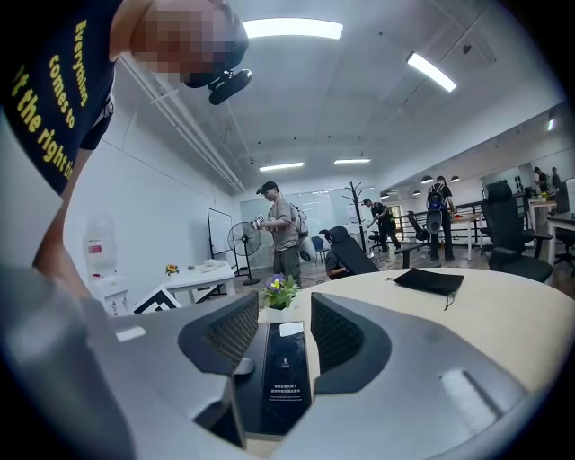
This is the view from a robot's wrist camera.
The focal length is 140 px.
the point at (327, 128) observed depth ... 3.21m
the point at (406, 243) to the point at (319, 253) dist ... 2.98m
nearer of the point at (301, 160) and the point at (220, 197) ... the point at (220, 197)
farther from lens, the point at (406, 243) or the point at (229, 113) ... the point at (406, 243)
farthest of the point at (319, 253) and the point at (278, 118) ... the point at (319, 253)
